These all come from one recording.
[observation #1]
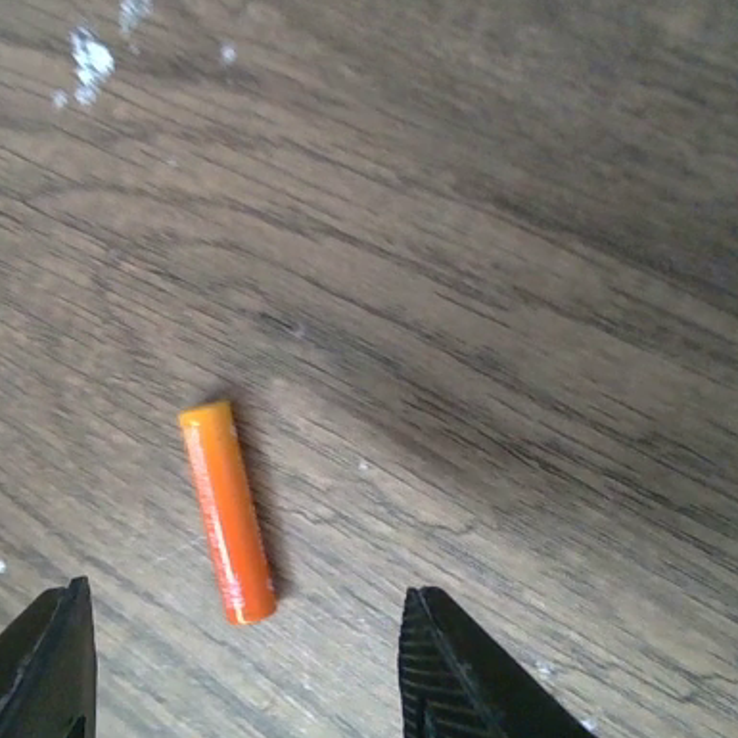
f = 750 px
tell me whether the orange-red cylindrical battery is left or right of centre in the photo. Left
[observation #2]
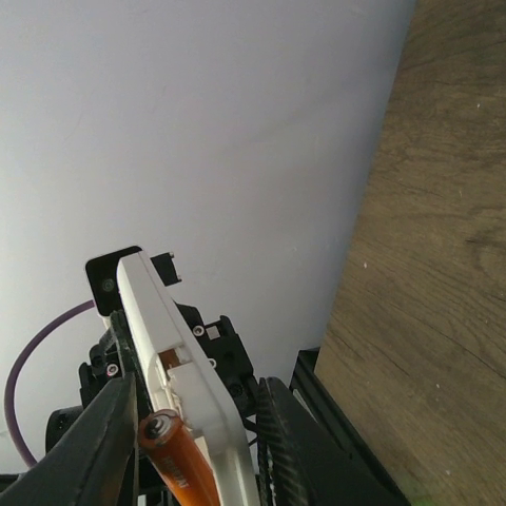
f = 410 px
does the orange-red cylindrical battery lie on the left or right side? Left
